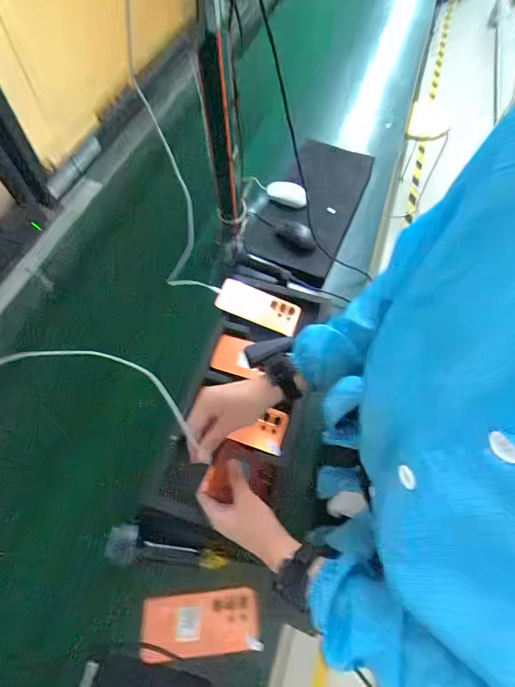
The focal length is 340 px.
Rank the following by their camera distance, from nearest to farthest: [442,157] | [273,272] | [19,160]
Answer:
[19,160] → [273,272] → [442,157]

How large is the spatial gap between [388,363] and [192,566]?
0.442m

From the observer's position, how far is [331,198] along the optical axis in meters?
1.202

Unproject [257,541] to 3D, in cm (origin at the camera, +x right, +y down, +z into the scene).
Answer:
(0.0, 24.2, 41.9)

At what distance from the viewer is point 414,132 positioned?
5.163 feet

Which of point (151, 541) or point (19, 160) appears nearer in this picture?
point (19, 160)

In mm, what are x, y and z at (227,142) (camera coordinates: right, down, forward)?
(-55, -373, 639)

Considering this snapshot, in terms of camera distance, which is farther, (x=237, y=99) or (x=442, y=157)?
(x=442, y=157)

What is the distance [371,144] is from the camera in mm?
1151

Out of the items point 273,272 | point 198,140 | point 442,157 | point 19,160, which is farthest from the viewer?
point 442,157

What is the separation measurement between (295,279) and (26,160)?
0.570 meters

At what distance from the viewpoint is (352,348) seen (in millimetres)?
425

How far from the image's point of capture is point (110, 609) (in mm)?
515

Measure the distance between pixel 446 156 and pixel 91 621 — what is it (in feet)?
7.380

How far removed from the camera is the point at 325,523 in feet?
1.789

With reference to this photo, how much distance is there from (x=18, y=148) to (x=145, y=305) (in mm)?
376

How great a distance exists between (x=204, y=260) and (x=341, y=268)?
31.1 centimetres

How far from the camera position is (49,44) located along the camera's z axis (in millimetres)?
367

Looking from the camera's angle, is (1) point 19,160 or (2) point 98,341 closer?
(1) point 19,160

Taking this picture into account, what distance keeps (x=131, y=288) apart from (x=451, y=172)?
197.9cm

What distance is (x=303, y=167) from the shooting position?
102.1 cm

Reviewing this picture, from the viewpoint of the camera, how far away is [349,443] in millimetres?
485

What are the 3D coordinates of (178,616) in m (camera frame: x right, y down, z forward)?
(-0.119, 0.411, 0.516)
